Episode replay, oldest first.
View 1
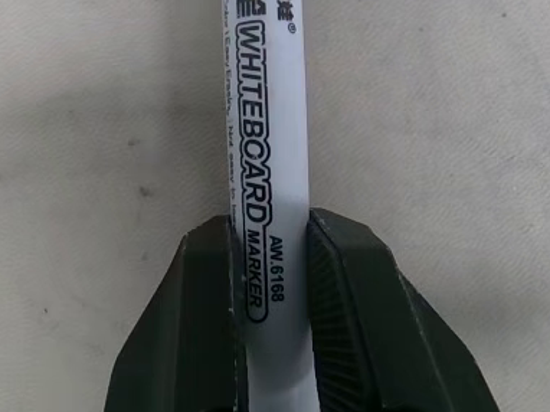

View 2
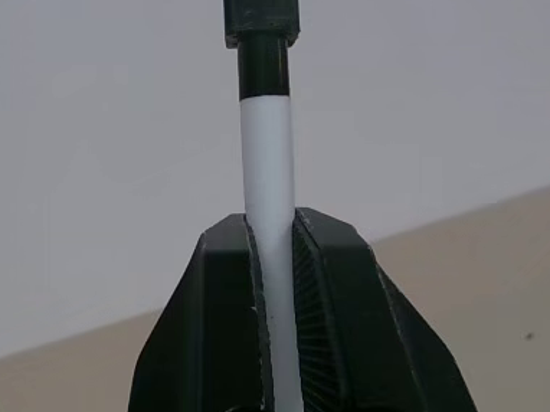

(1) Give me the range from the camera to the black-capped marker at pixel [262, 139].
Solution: 95 millimeters, roughly.
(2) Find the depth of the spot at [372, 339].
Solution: Looks like 66 millimeters.
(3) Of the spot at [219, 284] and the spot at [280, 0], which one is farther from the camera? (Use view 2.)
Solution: The farther one is the spot at [280, 0].
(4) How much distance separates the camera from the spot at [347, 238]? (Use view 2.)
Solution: Depth: 81 millimeters.
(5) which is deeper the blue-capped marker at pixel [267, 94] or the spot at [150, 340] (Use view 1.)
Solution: My answer is the blue-capped marker at pixel [267, 94].
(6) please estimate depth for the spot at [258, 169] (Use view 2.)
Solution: 94 millimeters or so.
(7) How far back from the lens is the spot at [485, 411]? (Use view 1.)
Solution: The spot at [485, 411] sits about 64 millimeters away.
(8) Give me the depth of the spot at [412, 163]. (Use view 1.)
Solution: Roughly 107 millimeters.
